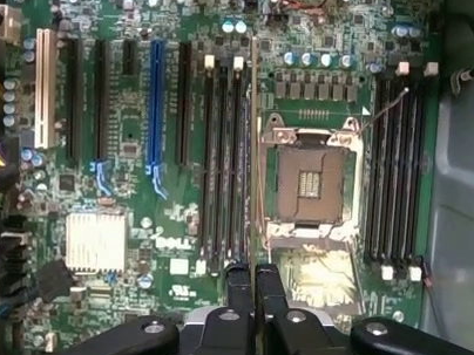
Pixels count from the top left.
**If this photo were placed immediately to the right of another photo, would the square metal-framed CPU socket be closer to the join than to this photo's outer edge?
Options: no | yes**
no

**After exchanging the two side halves of this picture, would the right half contain the silver finned heatsink?
Options: yes | no**
yes

**Which way should a wrist camera swing, right or left, to re-center its view from the silver finned heatsink to the square metal-framed CPU socket?
Options: right | left**
right

